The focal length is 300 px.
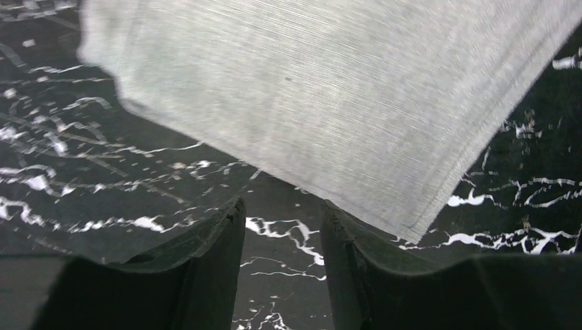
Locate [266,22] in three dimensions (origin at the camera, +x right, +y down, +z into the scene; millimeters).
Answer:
(-12, -95, 194)

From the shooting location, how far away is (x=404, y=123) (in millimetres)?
206

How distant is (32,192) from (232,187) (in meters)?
0.196

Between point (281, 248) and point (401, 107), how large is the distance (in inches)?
5.84

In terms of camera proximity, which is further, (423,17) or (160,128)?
(160,128)

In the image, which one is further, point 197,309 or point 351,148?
point 351,148

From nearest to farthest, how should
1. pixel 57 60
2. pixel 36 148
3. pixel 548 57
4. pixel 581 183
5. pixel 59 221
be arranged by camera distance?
pixel 548 57 < pixel 581 183 < pixel 57 60 < pixel 36 148 < pixel 59 221

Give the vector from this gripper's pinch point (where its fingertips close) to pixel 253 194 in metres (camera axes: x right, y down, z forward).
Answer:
(-0.024, 0.004, 0.093)

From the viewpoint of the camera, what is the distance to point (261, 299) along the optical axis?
27.8 centimetres

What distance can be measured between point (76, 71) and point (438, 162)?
0.282m

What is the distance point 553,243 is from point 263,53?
0.255m

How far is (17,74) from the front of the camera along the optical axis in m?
0.236

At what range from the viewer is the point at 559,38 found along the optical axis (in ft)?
0.581

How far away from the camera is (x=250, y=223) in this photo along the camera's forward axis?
252mm

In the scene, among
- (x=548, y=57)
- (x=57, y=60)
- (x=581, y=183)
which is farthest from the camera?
(x=57, y=60)

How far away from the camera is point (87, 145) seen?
0.249 m

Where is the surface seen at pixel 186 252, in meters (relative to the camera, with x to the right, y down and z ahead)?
(-0.027, 0.023, 0.079)

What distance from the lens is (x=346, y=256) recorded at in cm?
8.3

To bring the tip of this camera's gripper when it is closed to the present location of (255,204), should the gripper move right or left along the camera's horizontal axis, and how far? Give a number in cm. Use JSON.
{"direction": "left", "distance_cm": 2.2}

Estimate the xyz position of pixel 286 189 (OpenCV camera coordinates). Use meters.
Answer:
(0.001, 0.017, 0.237)

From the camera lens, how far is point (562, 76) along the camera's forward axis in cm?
18.4

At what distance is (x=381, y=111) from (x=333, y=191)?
0.226 ft

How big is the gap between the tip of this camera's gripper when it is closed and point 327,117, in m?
0.087

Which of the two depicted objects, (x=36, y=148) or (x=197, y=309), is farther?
(x=36, y=148)

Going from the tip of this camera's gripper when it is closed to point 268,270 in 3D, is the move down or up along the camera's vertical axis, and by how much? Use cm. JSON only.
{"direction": "down", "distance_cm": 7.4}

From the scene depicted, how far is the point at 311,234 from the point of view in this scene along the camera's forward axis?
24.7 cm

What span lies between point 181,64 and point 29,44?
127 millimetres
